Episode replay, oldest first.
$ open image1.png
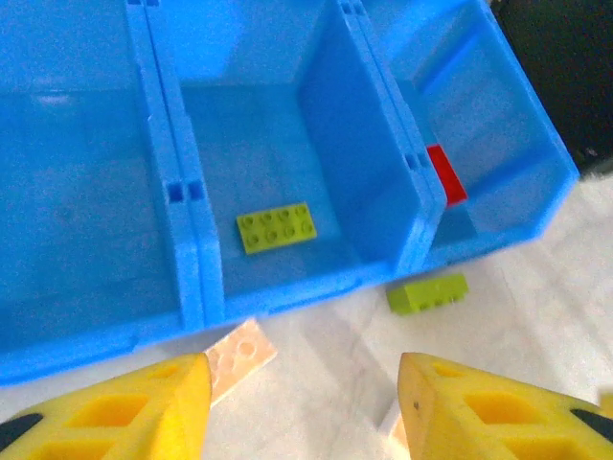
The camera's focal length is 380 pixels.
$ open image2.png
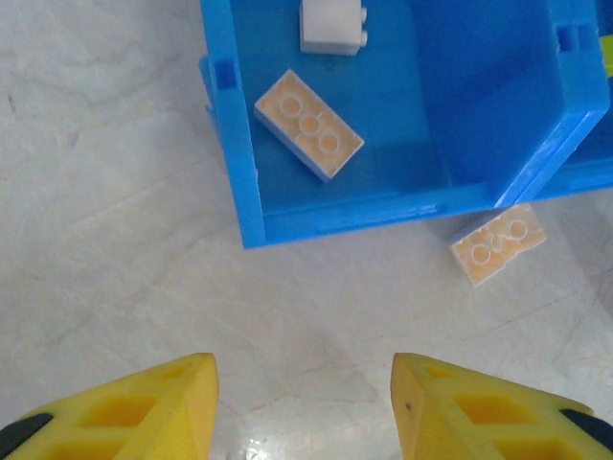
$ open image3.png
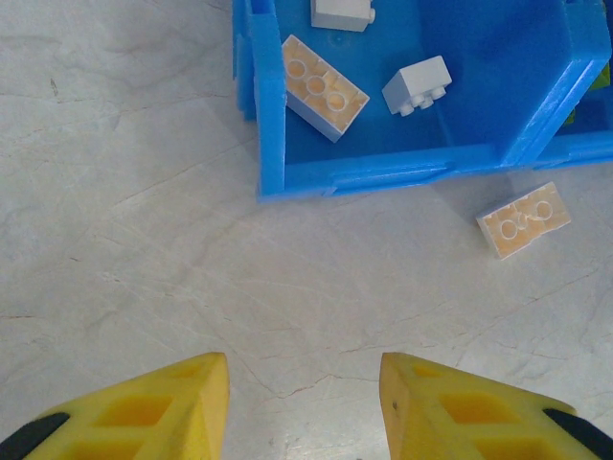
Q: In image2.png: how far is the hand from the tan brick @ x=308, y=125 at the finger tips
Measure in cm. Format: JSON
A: {"answer_cm": 16.9}
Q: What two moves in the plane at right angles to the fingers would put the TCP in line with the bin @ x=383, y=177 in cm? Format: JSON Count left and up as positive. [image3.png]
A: {"left_cm": -4.7, "up_cm": 0.5}
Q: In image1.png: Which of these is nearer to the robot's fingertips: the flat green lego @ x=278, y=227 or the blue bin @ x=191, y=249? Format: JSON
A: {"answer": "blue bin"}
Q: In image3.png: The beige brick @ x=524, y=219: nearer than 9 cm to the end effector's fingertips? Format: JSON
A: {"answer": false}
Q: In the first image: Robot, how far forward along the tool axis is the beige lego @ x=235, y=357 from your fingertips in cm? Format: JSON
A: {"answer_cm": 13.0}
